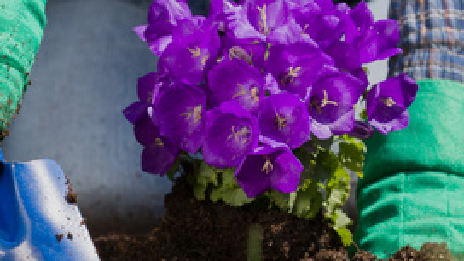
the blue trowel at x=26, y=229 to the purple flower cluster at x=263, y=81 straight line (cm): 17.1
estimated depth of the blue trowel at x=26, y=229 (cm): 92.6
